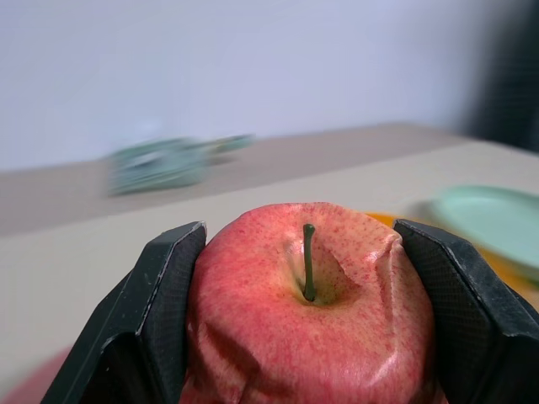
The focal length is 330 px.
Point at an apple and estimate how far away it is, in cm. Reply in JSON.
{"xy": [301, 316], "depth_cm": 6.8}
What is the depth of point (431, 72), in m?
0.867
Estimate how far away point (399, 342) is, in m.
0.064
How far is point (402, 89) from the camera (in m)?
0.839
